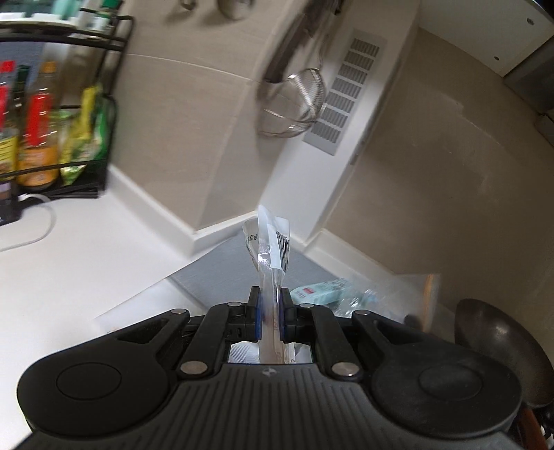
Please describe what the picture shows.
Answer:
The picture shows a white kitchen counter viewed from behind a black gripper, with bottles on a rack at the left, utensils hanging on the wall and a dark pan at the right.
From the point at (74, 313), how far is the point at (340, 345) in metres?
Answer:
Roughly 0.352 meters.
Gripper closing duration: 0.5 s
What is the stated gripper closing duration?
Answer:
0.5 s
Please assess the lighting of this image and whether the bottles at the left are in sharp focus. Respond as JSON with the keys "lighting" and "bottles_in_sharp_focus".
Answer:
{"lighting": "bright", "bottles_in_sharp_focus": false}
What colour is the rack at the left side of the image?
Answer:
Black
Based on this photo, what's the distance between the grey mat at (222, 273) and the white counter at (87, 263) in metres?
Answer:
Roughly 0.241 meters.
